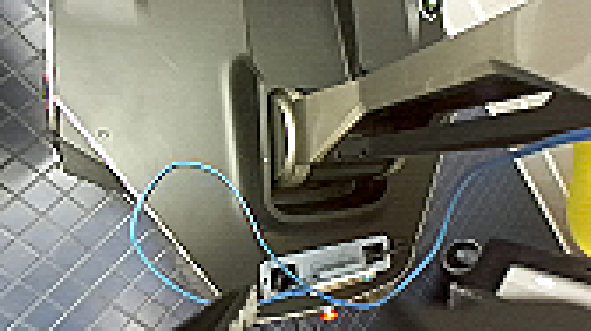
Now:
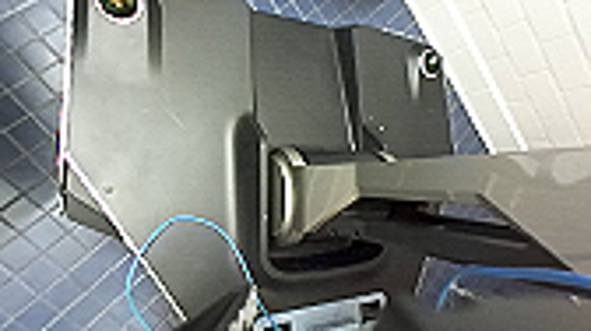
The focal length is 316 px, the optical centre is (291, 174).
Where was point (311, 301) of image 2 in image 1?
[315, 244]
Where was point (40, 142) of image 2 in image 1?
[26, 102]
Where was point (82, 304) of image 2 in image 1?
[86, 265]
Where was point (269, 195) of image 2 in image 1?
[269, 138]
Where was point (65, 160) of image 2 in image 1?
[55, 103]
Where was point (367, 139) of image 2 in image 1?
hidden
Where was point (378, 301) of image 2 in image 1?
[381, 244]
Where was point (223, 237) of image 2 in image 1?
[223, 181]
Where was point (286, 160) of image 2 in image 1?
[286, 97]
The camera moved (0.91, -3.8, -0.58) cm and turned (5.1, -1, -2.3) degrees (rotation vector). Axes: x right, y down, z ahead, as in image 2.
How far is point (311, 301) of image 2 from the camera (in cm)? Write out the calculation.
In image 1: (315, 244)
Lens distortion: small
With the camera's turn undone = (315, 244) rotated by (-5.1, 1, 2.3) degrees = (318, 275)
Parallax in y = 275 - 301 = -26 px
Pixels from centre = 275 - 174 = 101 px
Depth = (focal length × move down - pixels from centre × move ahead) / parallax = (316 × (-3.8) - 101 × (-0.58)) / (-26) = (-1200.8 - (-58.58)) / (-26) = -1142.22 / (-26) = 43.9 cm
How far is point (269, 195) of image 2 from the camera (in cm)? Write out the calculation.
In image 1: (269, 138)
Lens distortion: small
With the camera's turn undone = (269, 138) rotated by (-5.1, 1, 2.3) degrees = (276, 166)
Parallax in y = 166 - 195 = -29 px
Pixels from centre = 166 - 174 = -8 px
Depth = (focal length × move down - pixels from centre × move ahead) / parallax = (316 × (-3.8) - (-8) × (-0.58)) / (-29) = (-1200.8 - 4.64) / (-29) = -1205.44 / (-29) = 41.6 cm
